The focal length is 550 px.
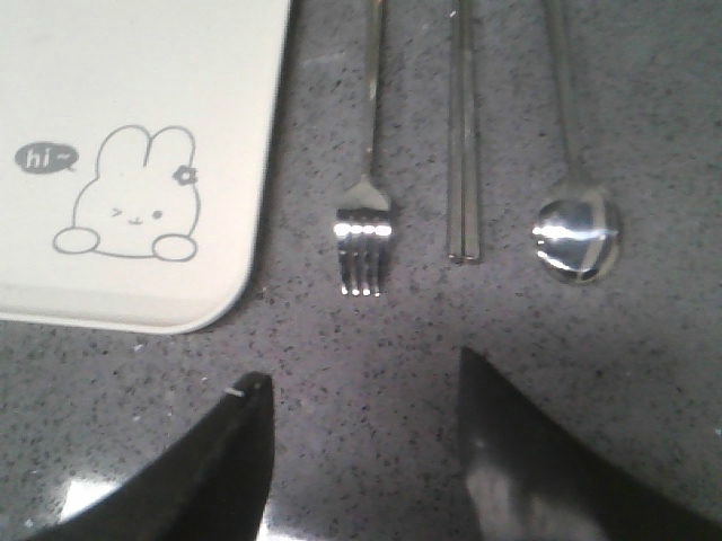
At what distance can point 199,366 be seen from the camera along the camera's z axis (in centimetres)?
23.8

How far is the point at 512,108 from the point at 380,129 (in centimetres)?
6.5

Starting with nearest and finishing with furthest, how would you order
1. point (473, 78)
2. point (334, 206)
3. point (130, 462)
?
point (130, 462) < point (334, 206) < point (473, 78)

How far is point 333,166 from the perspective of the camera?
26.8 centimetres

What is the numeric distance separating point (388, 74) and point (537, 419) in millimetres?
230

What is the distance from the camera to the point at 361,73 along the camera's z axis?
28.6 centimetres

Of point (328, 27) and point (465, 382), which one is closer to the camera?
point (465, 382)

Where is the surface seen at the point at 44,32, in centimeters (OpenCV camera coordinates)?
(-16.9, -12.2, 30.3)

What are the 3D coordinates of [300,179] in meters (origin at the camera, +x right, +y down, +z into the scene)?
(-0.027, -0.037, 0.266)

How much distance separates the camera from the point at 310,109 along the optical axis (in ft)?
0.917

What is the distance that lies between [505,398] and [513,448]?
1.4 cm

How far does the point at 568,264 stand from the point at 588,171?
4.8 cm

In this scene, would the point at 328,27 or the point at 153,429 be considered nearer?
the point at 153,429

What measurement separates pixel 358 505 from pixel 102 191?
184 millimetres

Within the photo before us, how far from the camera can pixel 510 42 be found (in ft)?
0.944

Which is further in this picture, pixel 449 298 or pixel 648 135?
pixel 648 135

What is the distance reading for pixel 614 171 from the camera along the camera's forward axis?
0.259m

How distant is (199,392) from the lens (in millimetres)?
235

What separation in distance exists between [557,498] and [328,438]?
0.168 m

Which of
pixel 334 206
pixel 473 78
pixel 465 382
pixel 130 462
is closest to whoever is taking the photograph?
pixel 465 382

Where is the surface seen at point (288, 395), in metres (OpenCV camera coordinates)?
(-0.029, 0.058, 0.233)

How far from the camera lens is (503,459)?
0.086m

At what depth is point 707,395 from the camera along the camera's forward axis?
224 mm
